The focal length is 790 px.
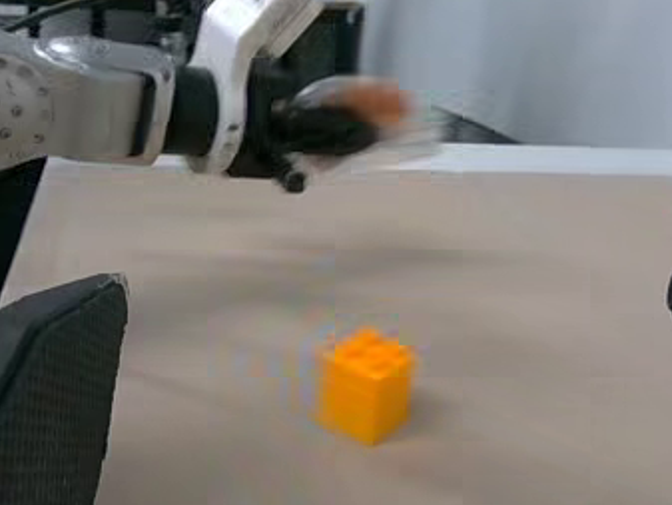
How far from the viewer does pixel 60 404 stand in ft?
0.25

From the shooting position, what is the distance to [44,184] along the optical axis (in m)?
0.62

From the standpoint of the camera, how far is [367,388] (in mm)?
344

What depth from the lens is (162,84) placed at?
385 mm

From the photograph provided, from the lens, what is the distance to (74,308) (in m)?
0.08

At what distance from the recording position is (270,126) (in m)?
0.44

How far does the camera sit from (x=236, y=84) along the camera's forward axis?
41.2 centimetres

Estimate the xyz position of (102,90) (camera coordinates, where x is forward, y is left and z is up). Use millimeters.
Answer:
(359, 107, 75)

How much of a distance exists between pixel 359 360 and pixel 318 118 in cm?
15.8

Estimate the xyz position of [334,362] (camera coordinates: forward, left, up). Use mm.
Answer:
(350, 1, -48)

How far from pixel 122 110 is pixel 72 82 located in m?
0.03

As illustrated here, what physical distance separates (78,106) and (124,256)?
16.4 cm

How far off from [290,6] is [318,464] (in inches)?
9.24

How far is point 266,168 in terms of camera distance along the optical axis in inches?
17.94

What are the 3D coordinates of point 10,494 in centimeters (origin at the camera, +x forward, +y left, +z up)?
(6.6, 2.7, -2.0)

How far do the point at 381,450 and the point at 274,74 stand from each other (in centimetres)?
20.9

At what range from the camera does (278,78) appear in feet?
1.43

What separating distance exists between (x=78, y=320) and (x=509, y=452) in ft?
1.00
